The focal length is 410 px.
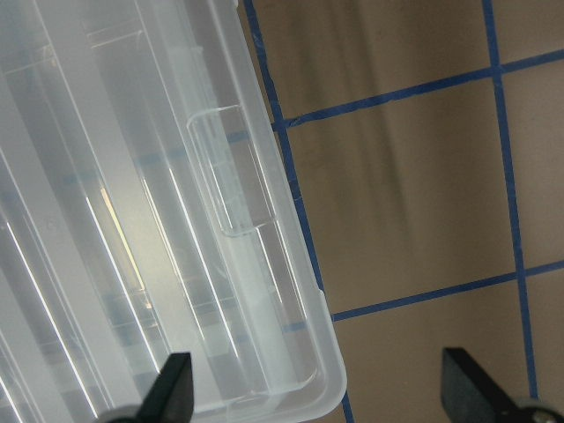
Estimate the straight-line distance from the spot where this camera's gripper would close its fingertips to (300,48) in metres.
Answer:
0.350

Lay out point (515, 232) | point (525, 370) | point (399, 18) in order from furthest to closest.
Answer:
point (525, 370) > point (515, 232) > point (399, 18)

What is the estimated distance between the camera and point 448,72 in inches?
17.08

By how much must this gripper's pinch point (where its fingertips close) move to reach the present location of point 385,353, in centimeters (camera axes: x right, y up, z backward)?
(11.5, -12.0, -35.2)

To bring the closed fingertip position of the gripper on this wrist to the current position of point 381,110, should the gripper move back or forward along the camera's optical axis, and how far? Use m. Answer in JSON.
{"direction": "forward", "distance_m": 0.282}

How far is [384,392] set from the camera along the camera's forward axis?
1.726 feet

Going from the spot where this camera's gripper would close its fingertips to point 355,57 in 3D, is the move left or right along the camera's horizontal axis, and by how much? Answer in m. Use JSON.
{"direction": "right", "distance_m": 0.063}

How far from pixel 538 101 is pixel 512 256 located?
0.178 meters

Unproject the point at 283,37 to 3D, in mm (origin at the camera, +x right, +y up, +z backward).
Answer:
(-1, 180, -423)

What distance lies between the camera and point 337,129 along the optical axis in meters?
0.446

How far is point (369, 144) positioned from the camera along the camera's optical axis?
45.1 centimetres

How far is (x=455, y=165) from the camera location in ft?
1.501

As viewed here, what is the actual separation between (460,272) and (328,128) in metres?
0.234

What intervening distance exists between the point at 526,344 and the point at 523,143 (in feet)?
0.827

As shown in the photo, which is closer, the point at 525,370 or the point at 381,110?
the point at 381,110

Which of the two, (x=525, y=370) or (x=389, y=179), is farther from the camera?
(x=525, y=370)

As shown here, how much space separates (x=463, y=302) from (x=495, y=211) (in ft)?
0.381

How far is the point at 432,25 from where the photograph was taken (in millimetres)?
423

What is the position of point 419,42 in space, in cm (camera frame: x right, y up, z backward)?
(14.1, 17.6, -42.6)

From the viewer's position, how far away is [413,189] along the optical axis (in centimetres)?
46.3

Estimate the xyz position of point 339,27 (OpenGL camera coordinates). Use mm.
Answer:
(58, 189, -422)

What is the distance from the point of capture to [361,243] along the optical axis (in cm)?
47.8

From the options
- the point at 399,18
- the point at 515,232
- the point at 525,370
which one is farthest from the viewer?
the point at 525,370

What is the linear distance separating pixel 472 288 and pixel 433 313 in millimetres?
56

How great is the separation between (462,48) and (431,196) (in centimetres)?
15.9

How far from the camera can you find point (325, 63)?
1.411 ft

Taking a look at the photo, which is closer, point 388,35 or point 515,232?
point 388,35
